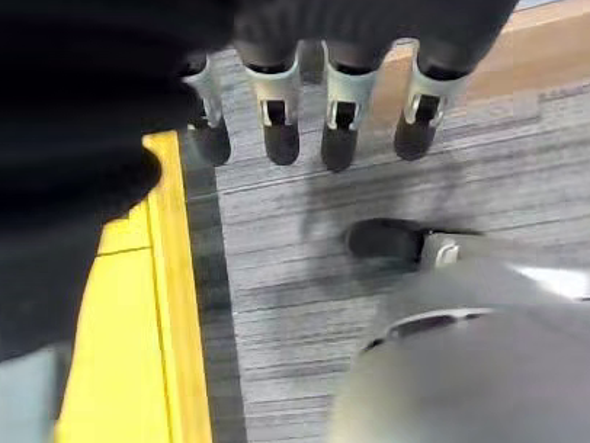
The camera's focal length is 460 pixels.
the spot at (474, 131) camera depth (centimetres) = 57
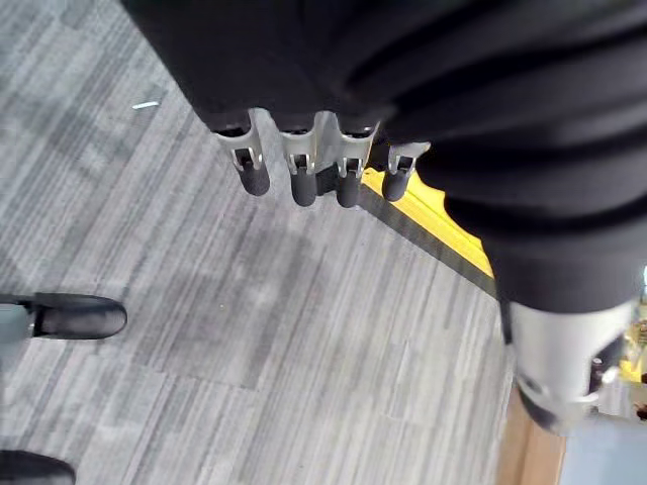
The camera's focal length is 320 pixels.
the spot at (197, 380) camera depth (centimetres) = 59
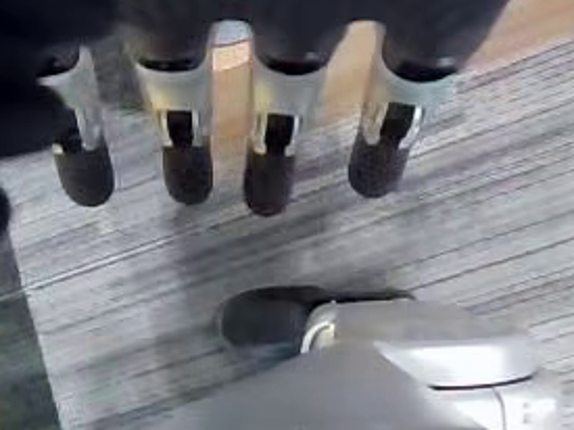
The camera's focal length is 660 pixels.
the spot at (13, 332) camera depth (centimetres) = 63
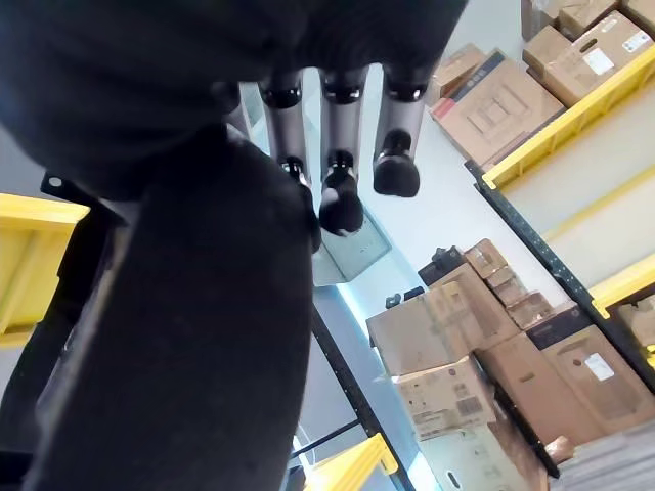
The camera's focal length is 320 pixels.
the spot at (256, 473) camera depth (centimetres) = 7
